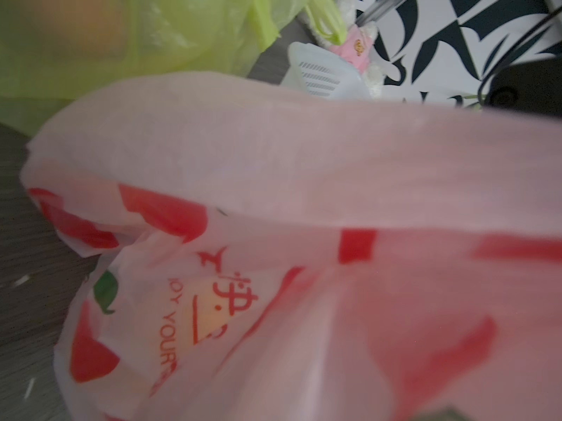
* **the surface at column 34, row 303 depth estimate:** 6 in
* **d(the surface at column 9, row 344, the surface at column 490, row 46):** 35 in
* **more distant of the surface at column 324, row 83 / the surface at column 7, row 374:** The surface at column 324, row 83
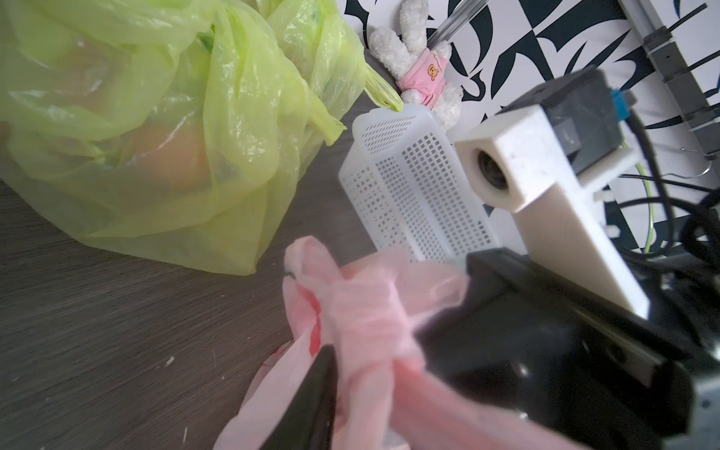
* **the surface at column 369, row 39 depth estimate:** 23 in
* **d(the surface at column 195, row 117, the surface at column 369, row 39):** 23 in
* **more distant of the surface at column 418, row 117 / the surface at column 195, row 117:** The surface at column 418, row 117
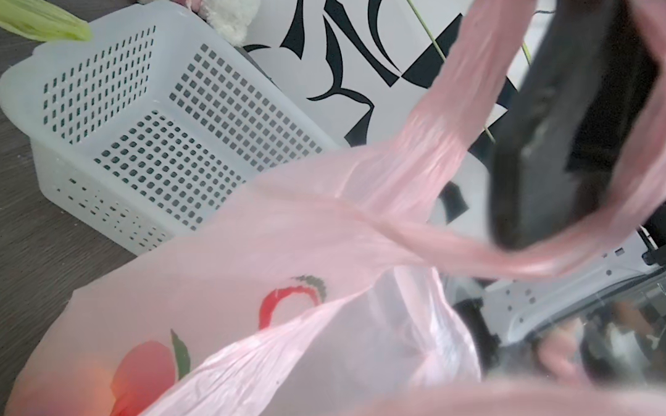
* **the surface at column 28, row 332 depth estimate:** 13 in
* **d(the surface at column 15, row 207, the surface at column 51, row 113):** 3 in
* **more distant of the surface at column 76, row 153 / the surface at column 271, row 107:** The surface at column 271, row 107
